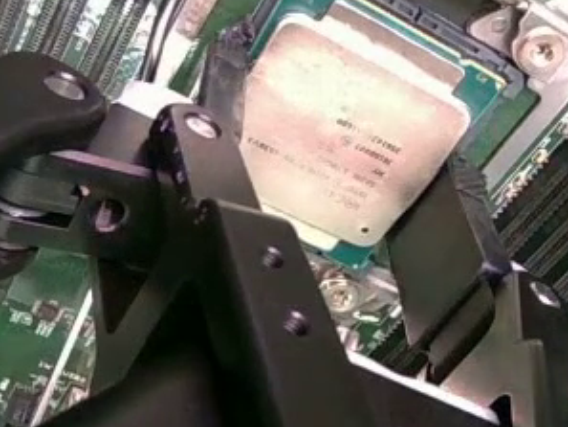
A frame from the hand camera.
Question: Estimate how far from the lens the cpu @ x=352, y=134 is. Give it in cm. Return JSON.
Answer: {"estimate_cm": 14.7}

